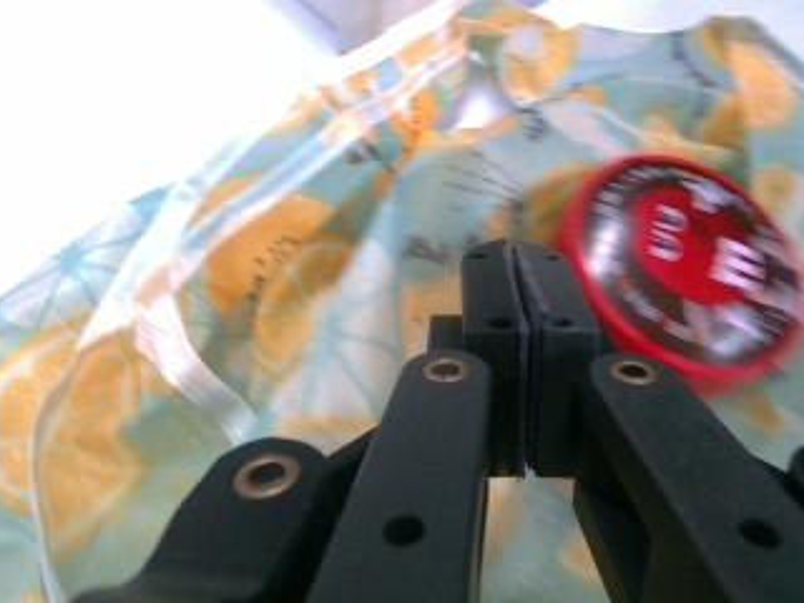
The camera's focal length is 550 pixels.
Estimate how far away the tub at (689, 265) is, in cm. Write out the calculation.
Actual size ≈ 6.4 cm
Edge pixels: (573, 201), (800, 336)
Apparent size = √((800 - 573)² + (336 - 201)²) = 264 px
Distance = focal length · actual size / apparent size = 550 · 6.4 / 264 = 13.3 cm
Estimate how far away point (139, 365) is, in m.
0.142
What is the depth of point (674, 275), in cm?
12.9
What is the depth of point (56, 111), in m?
0.200
